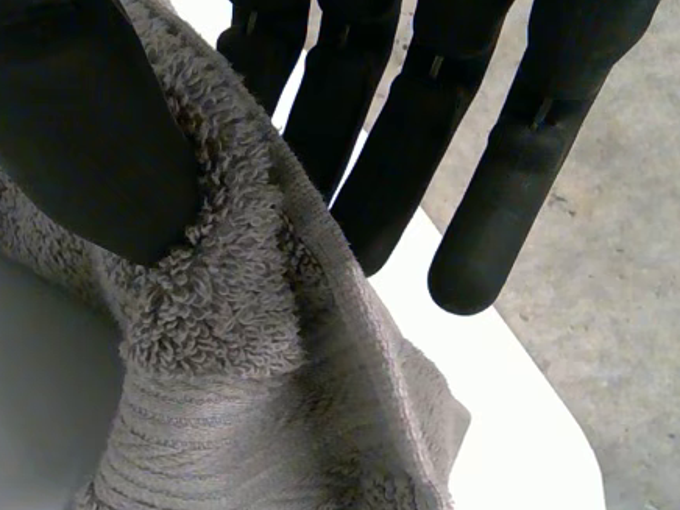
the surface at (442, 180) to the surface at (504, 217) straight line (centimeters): 50
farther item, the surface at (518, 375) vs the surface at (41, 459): surface at (518, 375)
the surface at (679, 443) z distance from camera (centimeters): 62
